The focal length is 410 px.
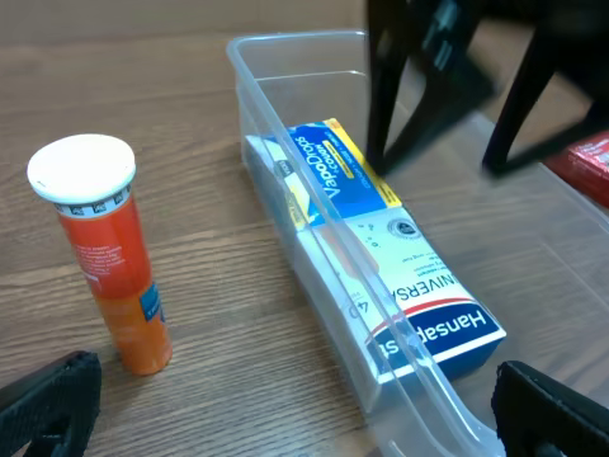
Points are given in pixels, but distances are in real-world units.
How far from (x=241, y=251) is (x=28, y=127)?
251mm

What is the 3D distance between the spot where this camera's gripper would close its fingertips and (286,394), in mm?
142

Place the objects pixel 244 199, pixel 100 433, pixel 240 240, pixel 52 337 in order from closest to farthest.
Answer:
pixel 100 433, pixel 52 337, pixel 240 240, pixel 244 199

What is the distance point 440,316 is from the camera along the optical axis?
215 mm

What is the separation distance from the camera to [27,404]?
69mm

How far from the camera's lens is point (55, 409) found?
77mm

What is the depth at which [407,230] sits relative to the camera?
25.7 cm

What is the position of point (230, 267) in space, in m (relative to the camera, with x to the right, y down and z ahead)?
(-0.051, 0.027, 0.282)

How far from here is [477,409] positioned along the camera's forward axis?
229mm

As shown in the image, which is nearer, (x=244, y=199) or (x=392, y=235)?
(x=392, y=235)

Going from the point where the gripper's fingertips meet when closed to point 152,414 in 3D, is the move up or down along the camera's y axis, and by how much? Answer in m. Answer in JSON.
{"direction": "down", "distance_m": 0.062}

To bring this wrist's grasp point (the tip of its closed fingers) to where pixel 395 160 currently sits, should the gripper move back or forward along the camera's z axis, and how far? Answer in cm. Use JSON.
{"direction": "forward", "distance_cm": 9.2}

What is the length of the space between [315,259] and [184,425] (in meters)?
0.111

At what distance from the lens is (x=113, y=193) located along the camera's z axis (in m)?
0.135

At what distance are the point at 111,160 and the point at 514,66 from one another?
592 mm

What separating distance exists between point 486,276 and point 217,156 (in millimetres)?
241

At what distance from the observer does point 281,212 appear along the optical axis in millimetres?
289

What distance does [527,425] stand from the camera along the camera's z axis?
0.272 ft

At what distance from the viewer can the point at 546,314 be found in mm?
280

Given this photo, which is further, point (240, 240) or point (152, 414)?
point (240, 240)

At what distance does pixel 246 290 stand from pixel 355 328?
3.52 inches

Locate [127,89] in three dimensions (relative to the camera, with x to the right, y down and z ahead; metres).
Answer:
(-0.190, -0.149, 0.437)

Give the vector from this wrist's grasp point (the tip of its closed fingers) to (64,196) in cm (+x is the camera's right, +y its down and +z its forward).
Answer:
(-7.3, -4.4, 3.3)

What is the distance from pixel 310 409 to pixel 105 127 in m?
0.315

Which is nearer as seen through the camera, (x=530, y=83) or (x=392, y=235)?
(x=530, y=83)

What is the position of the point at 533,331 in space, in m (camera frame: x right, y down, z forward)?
(0.149, 0.067, 0.269)

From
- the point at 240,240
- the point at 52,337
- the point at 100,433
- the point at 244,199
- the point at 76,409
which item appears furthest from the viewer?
the point at 244,199
